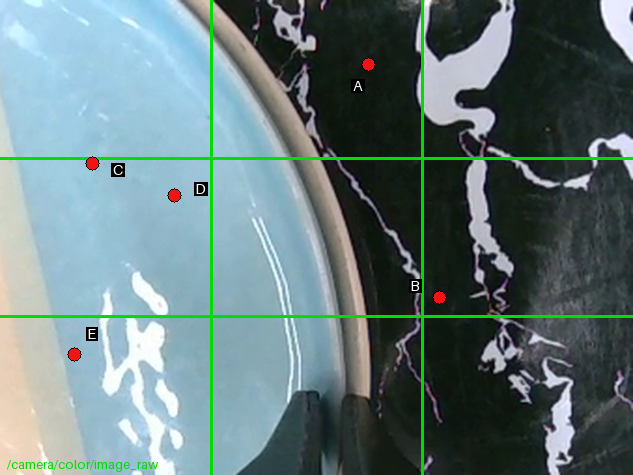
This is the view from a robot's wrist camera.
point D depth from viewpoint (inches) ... 6
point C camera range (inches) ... 6
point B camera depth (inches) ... 6
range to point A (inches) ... 6
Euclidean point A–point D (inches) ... 2
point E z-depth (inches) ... 6
